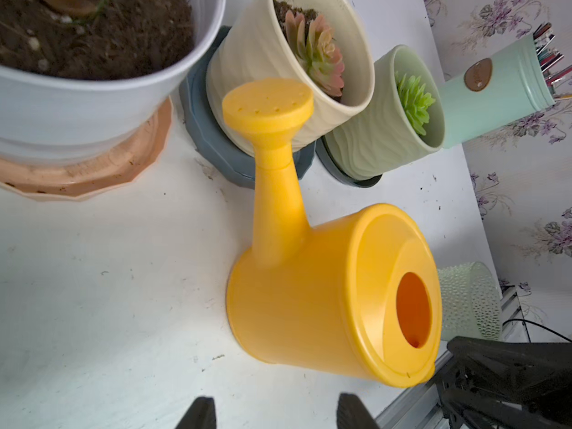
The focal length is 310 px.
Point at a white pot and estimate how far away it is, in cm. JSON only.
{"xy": [252, 56], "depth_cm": 19.5}
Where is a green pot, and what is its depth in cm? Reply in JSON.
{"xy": [373, 143], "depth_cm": 29.8}
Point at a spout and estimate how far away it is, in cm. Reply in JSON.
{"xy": [267, 107], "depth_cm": 14.3}
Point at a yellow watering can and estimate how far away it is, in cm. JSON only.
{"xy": [334, 301], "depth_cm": 15.0}
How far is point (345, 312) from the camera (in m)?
0.14
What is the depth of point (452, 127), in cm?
52.3
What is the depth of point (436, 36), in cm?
73.0
